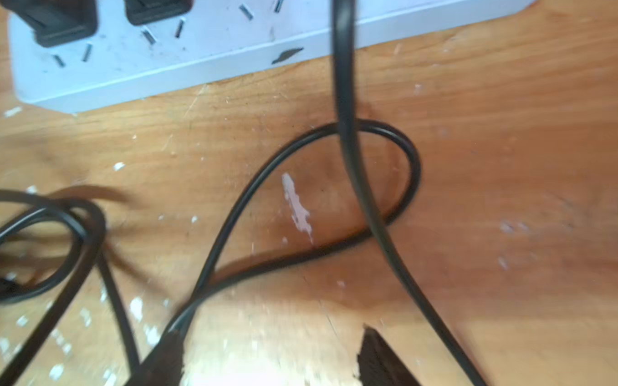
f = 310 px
[INFO] farther from lens, the power strip at <270, 24> or the spot at pixel <175, 286>: The spot at pixel <175, 286>.
[INFO] the power strip at <270, 24> ↔ the spot at pixel <175, 286> distance: 12.0 cm.
[INFO] camera depth of the spot at pixel <273, 167>: 14.5 cm.
[INFO] the spot at pixel <318, 229> depth: 14.6 cm.
[INFO] distance the spot at pixel <72, 65> to the spot at pixel <273, 167>: 9.8 cm.
[INFO] sensor-to-spot at pixel <411, 287> distance: 14.3 cm.
[INFO] range the spot at pixel <411, 287> to the spot at pixel <595, 245>: 7.8 cm.
[INFO] line length the spot at pixel <318, 229> to the spot at pixel <562, 333>: 10.8 cm.
